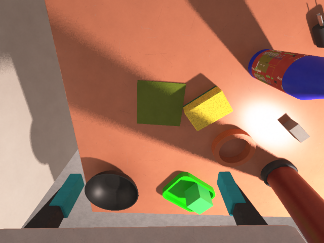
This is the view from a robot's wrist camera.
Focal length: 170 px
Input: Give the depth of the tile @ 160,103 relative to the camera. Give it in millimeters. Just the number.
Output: 377
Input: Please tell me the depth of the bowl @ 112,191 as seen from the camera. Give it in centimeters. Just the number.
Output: 50
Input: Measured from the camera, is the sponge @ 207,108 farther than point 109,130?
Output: No
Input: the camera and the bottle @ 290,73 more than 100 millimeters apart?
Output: Yes
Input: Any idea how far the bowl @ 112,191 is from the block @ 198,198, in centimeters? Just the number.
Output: 25
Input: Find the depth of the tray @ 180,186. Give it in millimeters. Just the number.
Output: 500
